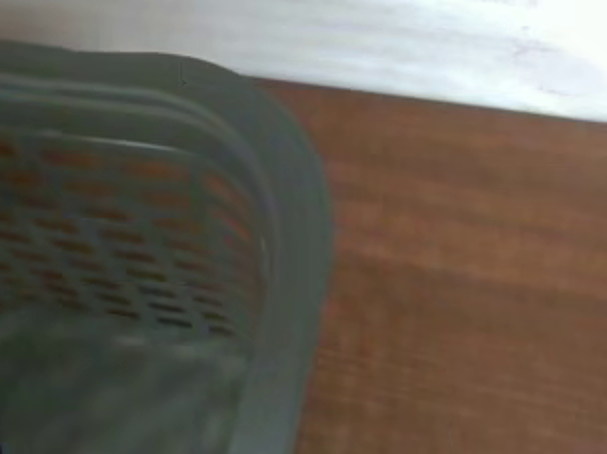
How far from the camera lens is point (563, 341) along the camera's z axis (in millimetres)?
451

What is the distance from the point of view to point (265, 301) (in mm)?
184

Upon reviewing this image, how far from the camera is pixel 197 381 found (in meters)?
0.431

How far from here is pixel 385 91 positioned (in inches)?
21.84

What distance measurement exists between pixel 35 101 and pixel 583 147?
427mm

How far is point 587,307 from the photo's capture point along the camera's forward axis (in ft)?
1.506

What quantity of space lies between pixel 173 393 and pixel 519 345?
23.8 centimetres

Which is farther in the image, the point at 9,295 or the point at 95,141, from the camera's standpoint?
the point at 9,295

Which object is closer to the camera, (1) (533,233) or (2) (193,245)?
(2) (193,245)

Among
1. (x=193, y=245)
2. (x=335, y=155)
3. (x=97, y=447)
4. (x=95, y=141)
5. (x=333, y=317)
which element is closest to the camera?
(x=95, y=141)

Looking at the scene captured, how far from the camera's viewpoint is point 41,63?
233 millimetres

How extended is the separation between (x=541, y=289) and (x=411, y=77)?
19.9 centimetres

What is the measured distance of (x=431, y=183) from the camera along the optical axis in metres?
0.513

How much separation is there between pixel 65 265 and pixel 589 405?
345mm

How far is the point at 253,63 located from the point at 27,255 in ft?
0.897

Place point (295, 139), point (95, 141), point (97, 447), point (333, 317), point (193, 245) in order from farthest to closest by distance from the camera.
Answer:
1. point (333, 317)
2. point (97, 447)
3. point (193, 245)
4. point (95, 141)
5. point (295, 139)

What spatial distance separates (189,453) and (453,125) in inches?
12.68

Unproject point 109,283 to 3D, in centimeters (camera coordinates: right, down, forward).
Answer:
(-11.3, 3.2, 38.6)

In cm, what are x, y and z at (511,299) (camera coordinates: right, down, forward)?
(15.0, 5.2, 46.8)

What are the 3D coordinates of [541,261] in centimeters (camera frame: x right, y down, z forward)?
(17.6, 2.5, 47.7)

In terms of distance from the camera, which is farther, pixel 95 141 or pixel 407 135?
pixel 407 135

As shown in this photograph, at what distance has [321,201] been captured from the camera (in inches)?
7.71

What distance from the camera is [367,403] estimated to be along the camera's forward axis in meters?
0.447
